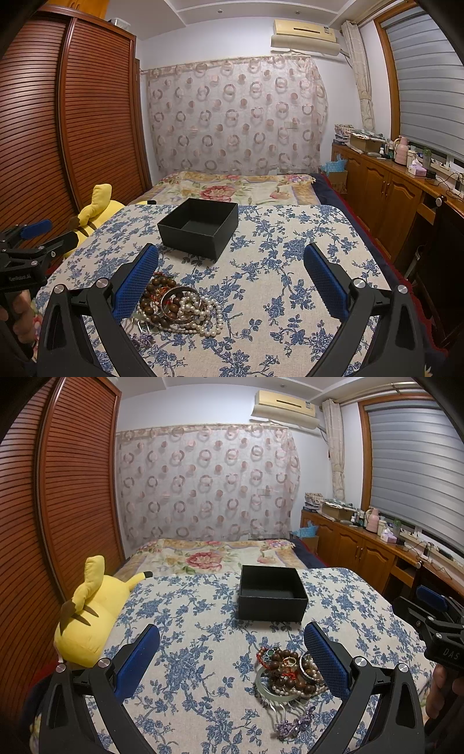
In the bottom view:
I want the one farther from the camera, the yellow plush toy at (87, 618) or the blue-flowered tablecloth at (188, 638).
yellow plush toy

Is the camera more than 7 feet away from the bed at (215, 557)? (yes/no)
no

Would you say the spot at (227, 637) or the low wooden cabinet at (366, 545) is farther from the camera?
low wooden cabinet at (366, 545)

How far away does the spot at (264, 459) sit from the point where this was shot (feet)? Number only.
6.1

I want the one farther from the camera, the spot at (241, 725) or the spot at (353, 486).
spot at (353, 486)

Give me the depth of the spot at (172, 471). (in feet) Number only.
5.8

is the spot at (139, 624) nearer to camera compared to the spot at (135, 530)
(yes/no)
yes

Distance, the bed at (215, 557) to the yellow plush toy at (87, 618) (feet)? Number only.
3.2

